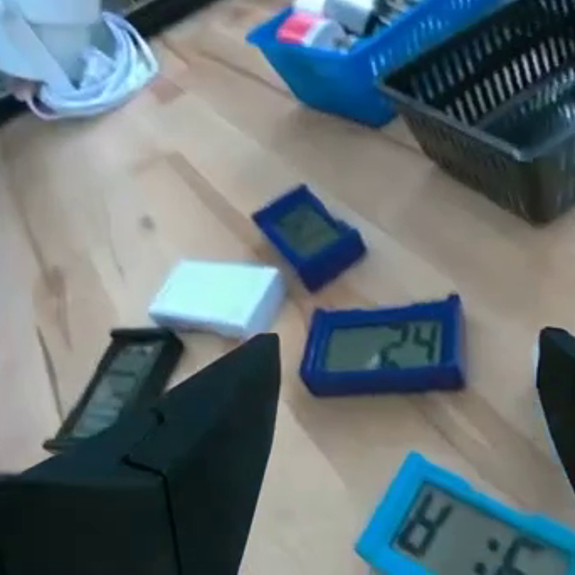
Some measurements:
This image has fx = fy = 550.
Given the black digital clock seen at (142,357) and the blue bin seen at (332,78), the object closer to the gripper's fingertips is the black digital clock.
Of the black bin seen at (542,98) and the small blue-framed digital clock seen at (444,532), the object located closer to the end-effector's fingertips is the small blue-framed digital clock.
